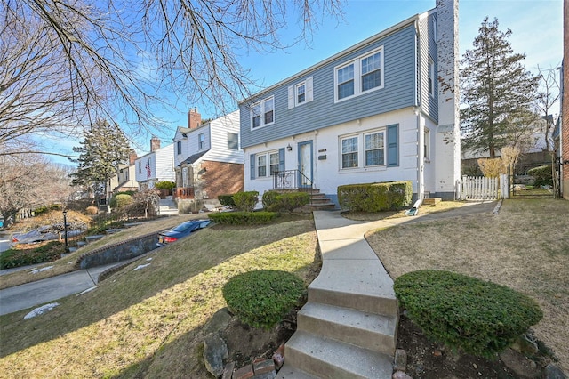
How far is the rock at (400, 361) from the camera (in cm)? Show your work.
Edges: (401, 349), (399, 371)
Physical span ≈ 18.6 cm
Apparent span = sqrt((401 - 399)^2 + (371 - 349)^2) = 22 px
Focal length ≈ 250 px
Depth = focal length * physical span / apparent span = 250 * 18.6 / 22 = 211.4 cm
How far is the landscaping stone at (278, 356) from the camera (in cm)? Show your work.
Edges: (279, 345), (278, 370)
Physical span ≈ 24.0 cm
Apparent span = sqrt((279 - 278)^2 + (370 - 345)^2) = 25 px
Depth = focal length * physical span / apparent span = 250 * 24.0 / 25 = 240.0 cm
